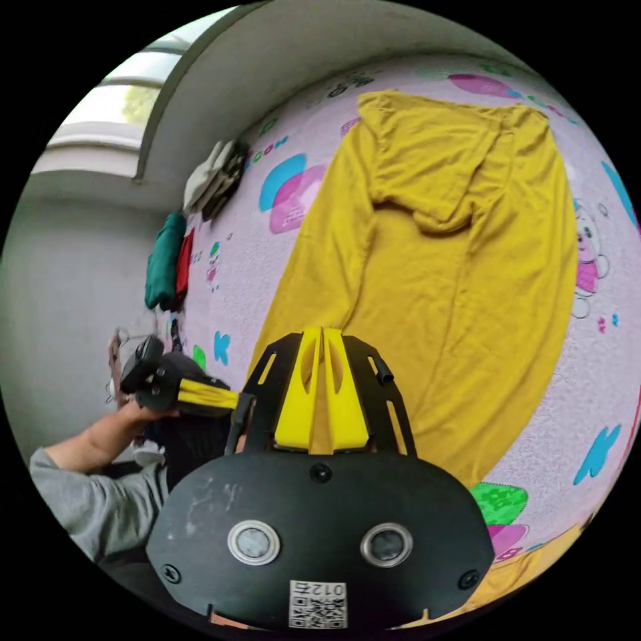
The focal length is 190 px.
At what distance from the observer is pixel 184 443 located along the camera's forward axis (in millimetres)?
295

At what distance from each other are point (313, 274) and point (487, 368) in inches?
8.76

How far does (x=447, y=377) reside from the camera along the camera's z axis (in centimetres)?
14.4

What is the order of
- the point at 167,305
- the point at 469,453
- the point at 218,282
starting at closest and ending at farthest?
1. the point at 469,453
2. the point at 218,282
3. the point at 167,305

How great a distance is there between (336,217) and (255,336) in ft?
0.787

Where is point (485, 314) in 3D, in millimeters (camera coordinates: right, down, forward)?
(149, -10, 132)

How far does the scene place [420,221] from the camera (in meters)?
0.158

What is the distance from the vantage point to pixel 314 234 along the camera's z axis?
24.4 cm

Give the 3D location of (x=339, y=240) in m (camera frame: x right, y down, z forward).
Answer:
(0.022, -0.108, 0.222)

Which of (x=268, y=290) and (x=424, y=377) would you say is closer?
(x=424, y=377)

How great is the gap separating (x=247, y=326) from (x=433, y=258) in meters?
0.325

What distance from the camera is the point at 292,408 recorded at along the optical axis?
0.068 metres

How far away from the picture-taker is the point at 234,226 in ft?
1.367

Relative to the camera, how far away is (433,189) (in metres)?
0.151

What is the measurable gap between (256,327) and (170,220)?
76.7cm

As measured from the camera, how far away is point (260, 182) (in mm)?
364

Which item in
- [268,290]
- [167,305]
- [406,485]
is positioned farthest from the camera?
[167,305]

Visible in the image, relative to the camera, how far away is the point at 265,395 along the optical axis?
2.86 inches

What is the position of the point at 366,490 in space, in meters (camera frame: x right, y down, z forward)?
(0.012, 0.045, 0.039)

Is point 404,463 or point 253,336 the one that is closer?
point 404,463

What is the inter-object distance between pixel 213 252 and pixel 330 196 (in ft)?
1.404

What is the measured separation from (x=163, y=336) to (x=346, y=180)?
1.379m
